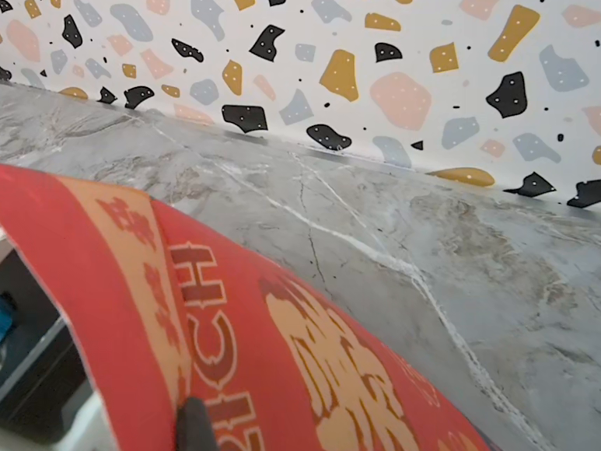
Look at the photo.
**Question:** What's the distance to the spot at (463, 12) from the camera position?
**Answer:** approximately 49 centimeters

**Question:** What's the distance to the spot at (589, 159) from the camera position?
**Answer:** approximately 55 centimeters

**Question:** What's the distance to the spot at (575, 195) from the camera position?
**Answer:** approximately 57 centimeters

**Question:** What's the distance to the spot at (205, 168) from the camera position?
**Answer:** approximately 56 centimeters

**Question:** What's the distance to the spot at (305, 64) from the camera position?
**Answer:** approximately 56 centimeters

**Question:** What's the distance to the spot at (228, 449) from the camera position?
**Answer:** approximately 10 centimeters

